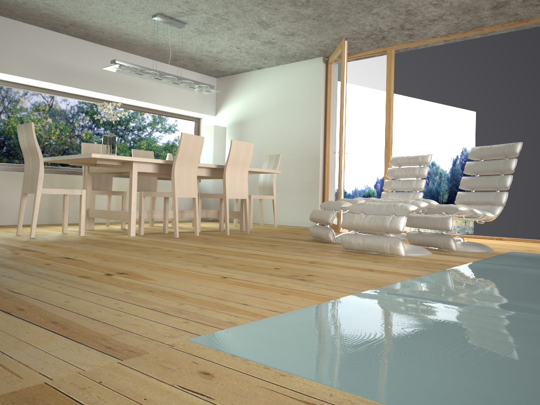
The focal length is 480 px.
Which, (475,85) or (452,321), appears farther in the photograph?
(475,85)

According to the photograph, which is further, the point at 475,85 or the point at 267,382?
the point at 475,85

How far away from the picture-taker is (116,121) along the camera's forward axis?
7.20 metres

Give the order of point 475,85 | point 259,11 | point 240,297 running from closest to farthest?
1. point 240,297
2. point 259,11
3. point 475,85

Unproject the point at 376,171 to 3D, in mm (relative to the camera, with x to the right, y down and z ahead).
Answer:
(5747, -1662, 25768)

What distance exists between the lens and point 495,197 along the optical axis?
13.8 ft

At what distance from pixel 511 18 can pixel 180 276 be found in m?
4.78

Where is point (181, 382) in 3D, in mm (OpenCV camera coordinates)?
(-193, 393, 1053)

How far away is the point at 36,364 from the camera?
114 cm

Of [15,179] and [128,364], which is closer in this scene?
[128,364]

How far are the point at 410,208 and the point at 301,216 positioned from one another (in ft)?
11.6

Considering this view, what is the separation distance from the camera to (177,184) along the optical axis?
4.64 m

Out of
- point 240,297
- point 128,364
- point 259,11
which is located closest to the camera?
point 128,364

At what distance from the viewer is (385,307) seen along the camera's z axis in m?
1.84

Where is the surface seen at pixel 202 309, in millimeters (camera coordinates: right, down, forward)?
(-243, 385, 1729)

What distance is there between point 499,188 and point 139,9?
4.15 meters

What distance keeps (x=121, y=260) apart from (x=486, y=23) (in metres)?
4.77

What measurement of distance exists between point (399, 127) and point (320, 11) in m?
1.90

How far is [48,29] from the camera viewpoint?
592cm

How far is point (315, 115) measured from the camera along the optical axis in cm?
685

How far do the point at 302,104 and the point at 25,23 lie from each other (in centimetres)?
375

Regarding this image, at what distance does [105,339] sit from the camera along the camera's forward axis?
1.34m

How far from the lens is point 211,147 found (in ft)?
25.0
